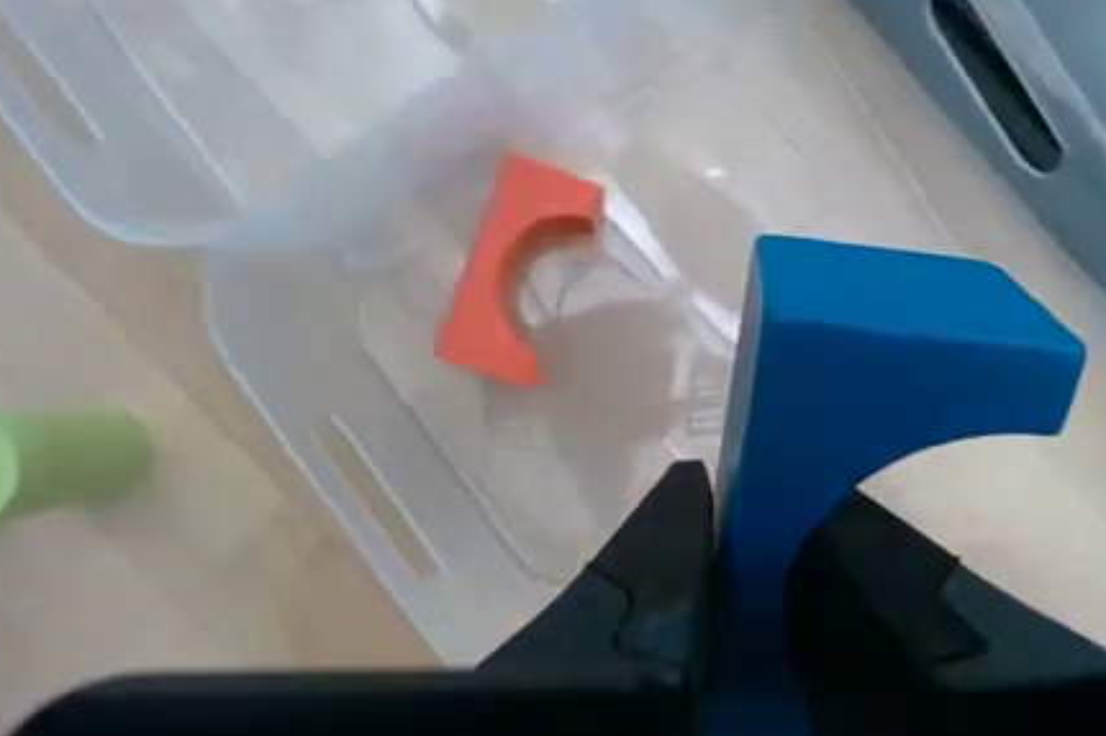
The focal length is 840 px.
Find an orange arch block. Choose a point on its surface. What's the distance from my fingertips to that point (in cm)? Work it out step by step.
Where the fingertips would meet: pixel (741, 520), depth ≈ 10.9 cm
Orange arch block: pixel (511, 260), depth ≈ 23.8 cm
Forward = object depth - fingertip depth = 23.8 - 10.9 = 12.9 cm
Right of the fingertips ≈ -5.3 cm
Down from the fingertips ≈ -5.2 cm
Total distance = √(forward² + right² + down²) = √(12.9² + (-5.3)² + (-5.2)²) = 14.9 cm
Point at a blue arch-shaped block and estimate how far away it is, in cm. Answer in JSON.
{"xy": [868, 401], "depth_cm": 7.8}
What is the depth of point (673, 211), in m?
0.269
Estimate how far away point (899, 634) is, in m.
0.065
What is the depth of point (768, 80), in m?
0.270
